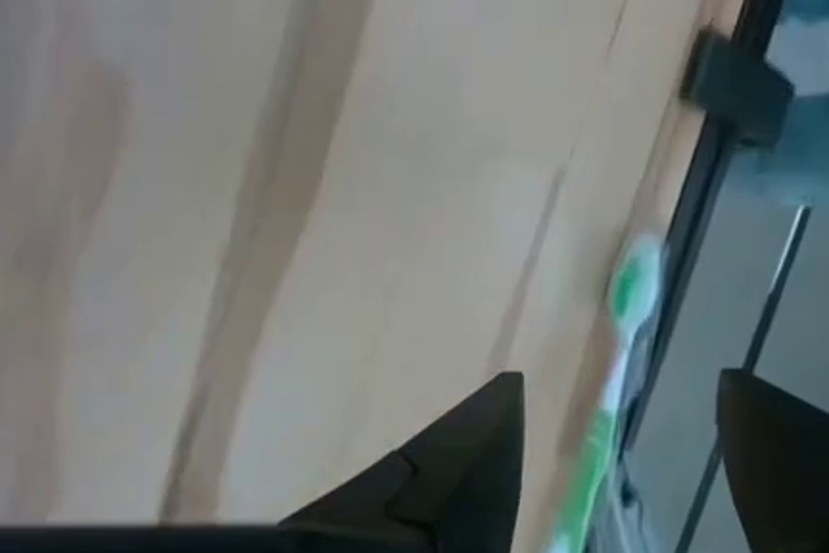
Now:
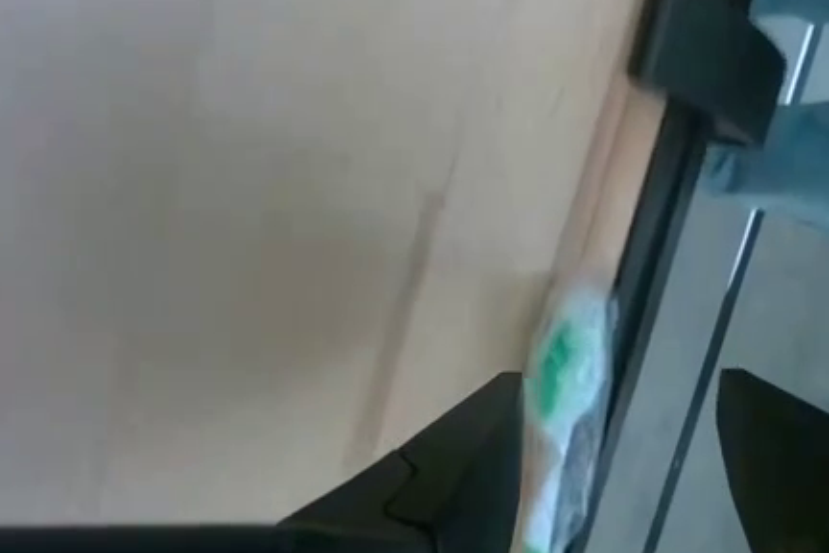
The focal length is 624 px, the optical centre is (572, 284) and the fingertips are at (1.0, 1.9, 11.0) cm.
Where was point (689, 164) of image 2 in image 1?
[720, 160]
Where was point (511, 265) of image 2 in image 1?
[600, 220]
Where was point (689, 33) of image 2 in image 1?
[721, 72]
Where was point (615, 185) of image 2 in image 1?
[669, 170]
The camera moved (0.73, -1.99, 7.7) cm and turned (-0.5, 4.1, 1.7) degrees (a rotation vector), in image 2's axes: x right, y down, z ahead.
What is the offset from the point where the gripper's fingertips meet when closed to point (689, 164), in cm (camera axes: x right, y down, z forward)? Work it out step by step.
Same point in image 1: (720, 160)
Lens distortion: small
With the camera's turn undone = (720, 160) rotated by (0.5, -4.1, -1.7) degrees = (670, 152)
Parallax in x = 670 - 689 = -19 px
Pixels from centre = 670 - 572 = 98 px
Depth = (focal length * move right - pixels from centre * move ahead) / parallax = (624 * 0.73 - 98 * 7.7) / (-19) = (455.52 - 754.6) / (-19) = -299.08 / (-19) = 15.7 cm
Right of the camera = (x - centre x) * depth / focal length = (689 - 572) * 15.7 / 624 = 2.9 cm
Down from the camera = (y - centre y) * depth / focal length = (164 - 284) * 15.7 / 624 = -3.0 cm
Offset = (right, down, depth) - fingertips = (2.9, -3.0, 15.7) - (1.0, 1.9, 11.0) = (1.9, -4.9, 4.7) cm
Between the fingers? no
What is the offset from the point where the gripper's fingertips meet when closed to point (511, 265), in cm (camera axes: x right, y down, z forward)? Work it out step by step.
Same point in image 1: (600, 220)
Lens distortion: small
With the camera's turn undone = (600, 220) rotated by (0.5, -4.1, -1.7) degrees = (553, 214)
Parallax in y = 214 - 265 = -51 px
Pixels from centre = 214 - 284 = -70 px
Depth = (focal length * move down - pixels from centre * move ahead) / parallax = (624 * (-1.99) - (-70) * 7.7) / (-51) = (-1241.76 - (-539)) / (-51) = -702.76 / (-51) = 13.8 cm
Right of the camera = (x - centre x) * depth / focal length = (511 - 572) * 13.8 / 624 = -1.3 cm
Down from the camera = (y - centre y) * depth / focal length = (265 - 284) * 13.8 / 624 = -0.4 cm
Offset = (right, down, depth) - fingertips = (-1.3, -0.4, 13.8) - (1.0, 1.9, 11.0) = (-2.3, -2.3, 2.8) cm
Between the fingers? no
